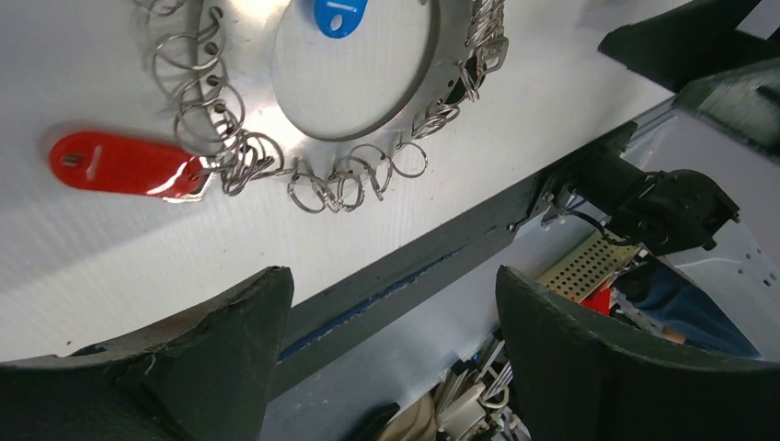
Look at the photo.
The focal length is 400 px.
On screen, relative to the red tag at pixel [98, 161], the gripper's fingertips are lower.
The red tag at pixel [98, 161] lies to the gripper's left.
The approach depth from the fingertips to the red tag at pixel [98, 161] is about 2.0cm.
